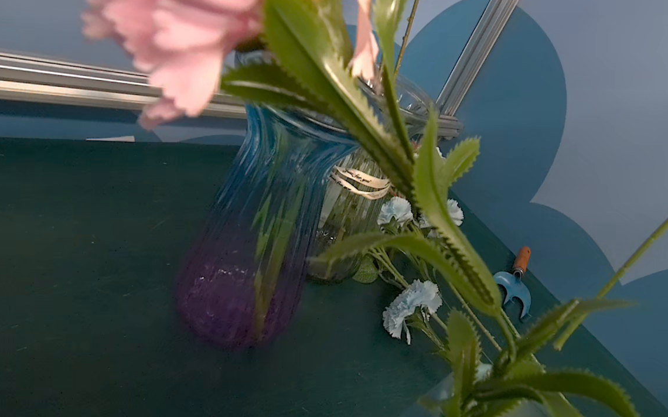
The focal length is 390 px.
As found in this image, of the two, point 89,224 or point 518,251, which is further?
point 518,251

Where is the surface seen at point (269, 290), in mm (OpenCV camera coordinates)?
(-48, 62, 323)

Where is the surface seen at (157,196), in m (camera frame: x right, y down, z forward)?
(-0.177, -0.010, 0.449)

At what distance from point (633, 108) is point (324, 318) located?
55.4cm

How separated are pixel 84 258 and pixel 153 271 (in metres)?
0.050

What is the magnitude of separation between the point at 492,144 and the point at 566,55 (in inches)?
7.46

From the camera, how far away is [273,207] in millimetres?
284

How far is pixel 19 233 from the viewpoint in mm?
364

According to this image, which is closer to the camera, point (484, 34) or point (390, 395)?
point (390, 395)

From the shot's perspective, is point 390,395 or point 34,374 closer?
point 34,374

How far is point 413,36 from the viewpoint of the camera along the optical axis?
64.4 cm

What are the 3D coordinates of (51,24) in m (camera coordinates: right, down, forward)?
(-0.251, -0.156, 0.418)

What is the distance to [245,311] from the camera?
32.9 cm

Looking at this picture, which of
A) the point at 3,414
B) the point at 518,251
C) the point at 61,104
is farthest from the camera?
the point at 518,251

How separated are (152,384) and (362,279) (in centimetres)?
23.0

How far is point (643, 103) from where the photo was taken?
534mm

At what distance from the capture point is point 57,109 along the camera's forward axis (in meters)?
0.453

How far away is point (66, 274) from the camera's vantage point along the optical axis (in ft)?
1.153

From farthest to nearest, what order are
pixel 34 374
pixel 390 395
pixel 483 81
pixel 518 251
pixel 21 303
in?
pixel 483 81 > pixel 518 251 > pixel 390 395 > pixel 21 303 > pixel 34 374

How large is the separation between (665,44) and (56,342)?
768 millimetres

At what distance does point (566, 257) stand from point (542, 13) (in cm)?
40.0

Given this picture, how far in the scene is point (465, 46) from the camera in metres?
0.720

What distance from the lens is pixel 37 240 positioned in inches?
14.40
